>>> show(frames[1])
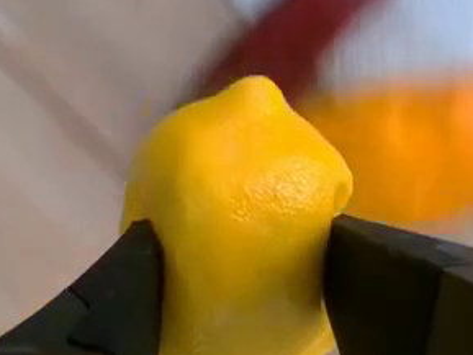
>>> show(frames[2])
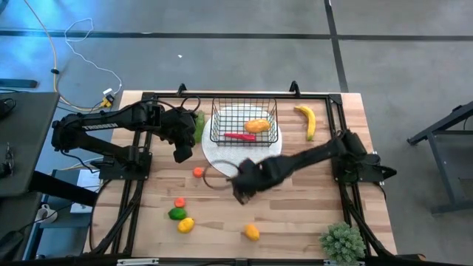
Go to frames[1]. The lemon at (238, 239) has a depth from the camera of 0.09 meters.
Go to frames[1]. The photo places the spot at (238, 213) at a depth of 0.09 meters.
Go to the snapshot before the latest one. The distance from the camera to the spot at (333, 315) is 0.10 meters.
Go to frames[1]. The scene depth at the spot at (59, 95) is 0.25 meters.
